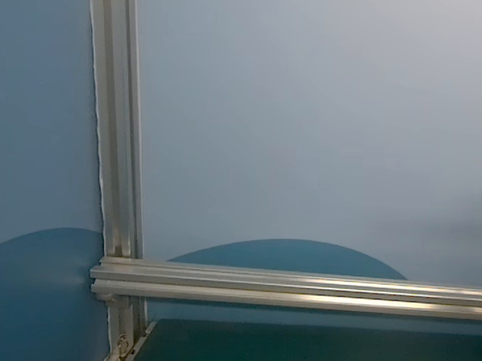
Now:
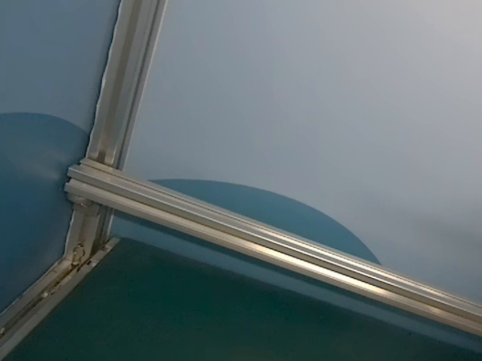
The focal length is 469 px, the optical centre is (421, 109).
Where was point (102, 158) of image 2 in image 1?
[120, 252]
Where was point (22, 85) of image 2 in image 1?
[21, 209]
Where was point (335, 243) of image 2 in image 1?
[358, 271]
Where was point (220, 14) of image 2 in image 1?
[190, 87]
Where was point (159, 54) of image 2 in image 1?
[146, 141]
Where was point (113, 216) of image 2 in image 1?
[146, 303]
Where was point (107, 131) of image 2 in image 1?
[118, 225]
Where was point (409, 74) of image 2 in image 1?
[382, 90]
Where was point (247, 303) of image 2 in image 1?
[285, 350]
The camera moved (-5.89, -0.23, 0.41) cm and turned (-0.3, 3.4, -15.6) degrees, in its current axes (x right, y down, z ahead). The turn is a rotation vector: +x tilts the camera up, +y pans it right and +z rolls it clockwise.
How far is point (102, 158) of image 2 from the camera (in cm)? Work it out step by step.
Same point in image 1: (120, 252)
Lens distortion: small, but non-square pixels can throw off triangulation
Depth ≈ 55.5 cm
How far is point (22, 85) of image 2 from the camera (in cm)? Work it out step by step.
Same point in image 1: (21, 209)
Lens distortion: small, but non-square pixels can throw off triangulation
Depth ≈ 41.4 cm
